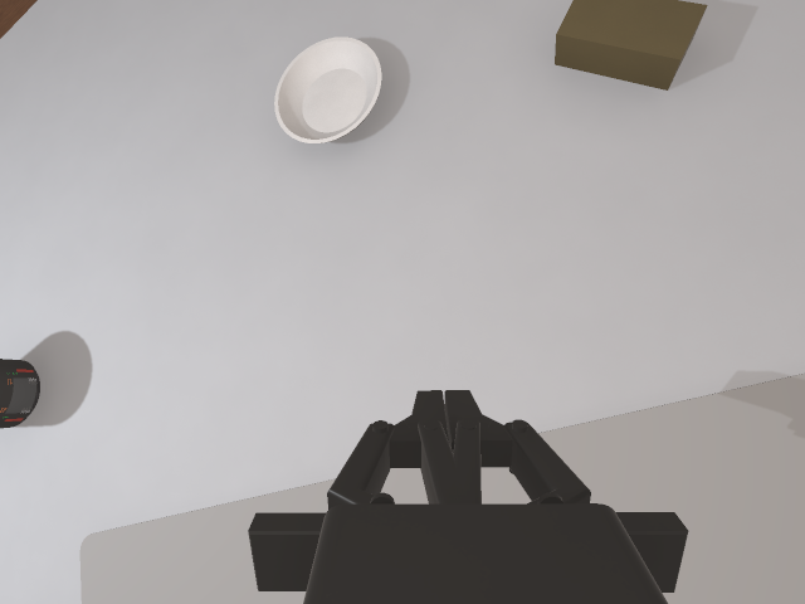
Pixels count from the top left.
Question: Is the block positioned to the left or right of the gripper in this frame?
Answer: From what I can see, right.

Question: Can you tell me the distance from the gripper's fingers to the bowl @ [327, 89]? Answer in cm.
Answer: The bowl is 25.9 cm away.

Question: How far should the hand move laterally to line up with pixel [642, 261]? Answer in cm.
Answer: My estimate is 11.3 cm right.

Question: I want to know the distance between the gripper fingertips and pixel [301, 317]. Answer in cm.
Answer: Distance is 16.2 cm.

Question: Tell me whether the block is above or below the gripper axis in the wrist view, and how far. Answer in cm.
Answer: Jog 14.4 cm up.

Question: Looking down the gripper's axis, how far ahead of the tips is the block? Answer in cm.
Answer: 13.6 cm.

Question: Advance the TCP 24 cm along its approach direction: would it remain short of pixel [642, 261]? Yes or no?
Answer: no

